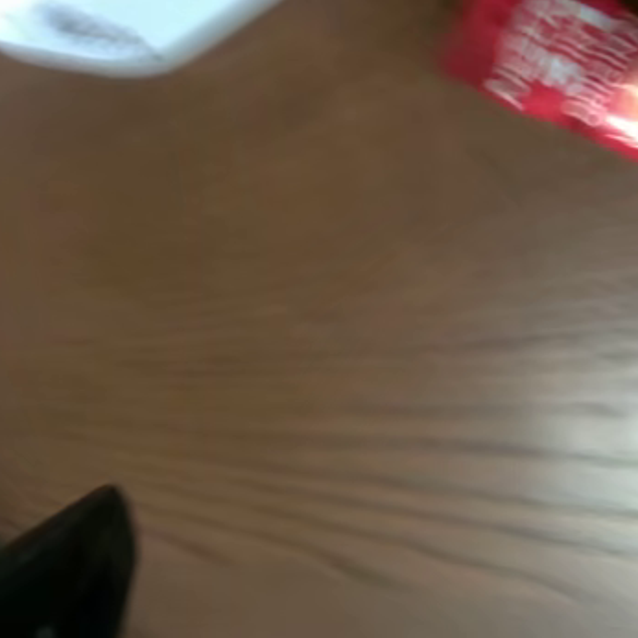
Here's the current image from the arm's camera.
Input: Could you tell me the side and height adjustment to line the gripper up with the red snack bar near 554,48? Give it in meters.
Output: 0.033 meters to the right, 0.068 meters up.
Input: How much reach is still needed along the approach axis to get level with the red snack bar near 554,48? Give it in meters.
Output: Approx. 0.066 meters.
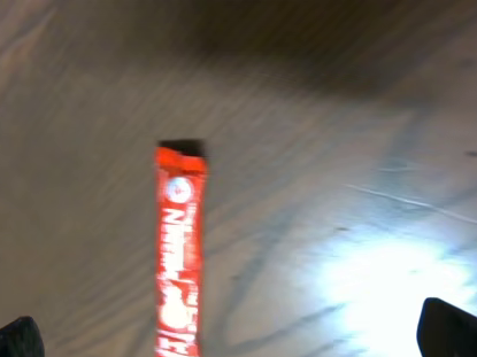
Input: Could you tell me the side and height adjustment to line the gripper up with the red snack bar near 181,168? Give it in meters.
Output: 0.023 meters to the left, 0.002 meters up.
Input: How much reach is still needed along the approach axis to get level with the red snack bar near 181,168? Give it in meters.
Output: Approx. 0.129 meters.
